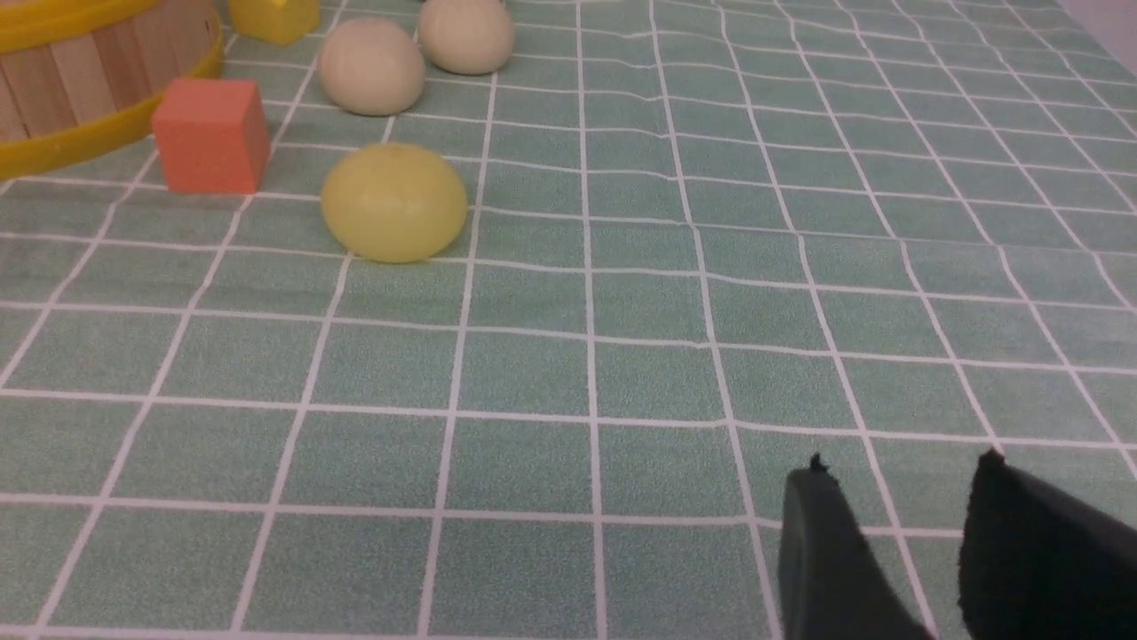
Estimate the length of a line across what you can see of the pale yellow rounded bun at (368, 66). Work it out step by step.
Actual span ≈ 5.2 cm
Opposite edges: (317, 66), (425, 66)
Span in pixels = 425 - 317 = 108 px
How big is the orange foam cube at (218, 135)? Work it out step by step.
Actual span ≈ 4.6 cm
Opposite edges: (154, 134), (269, 137)
Span in pixels = sqrt((269 - 154)^2 + (137 - 134)^2) = 115 px
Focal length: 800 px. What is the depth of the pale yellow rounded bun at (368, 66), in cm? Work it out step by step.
Depth = focal length * actual span / span in pixels = 800 * 5.2 / 108 = 38.5 cm
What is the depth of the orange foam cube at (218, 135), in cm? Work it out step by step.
Depth = focal length * actual span / span in pixels = 800 * 4.6 / 115 = 32.0 cm
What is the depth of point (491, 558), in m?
0.232
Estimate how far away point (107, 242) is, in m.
0.319
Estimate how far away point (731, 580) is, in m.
0.233
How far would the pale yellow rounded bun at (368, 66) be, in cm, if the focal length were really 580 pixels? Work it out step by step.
Depth = focal length * actual span / span in pixels = 580 * 5.2 / 108 = 27.9 cm
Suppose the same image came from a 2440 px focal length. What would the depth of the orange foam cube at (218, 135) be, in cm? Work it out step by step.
Depth = focal length * actual span / span in pixels = 2440 * 4.6 / 115 = 97.6 cm
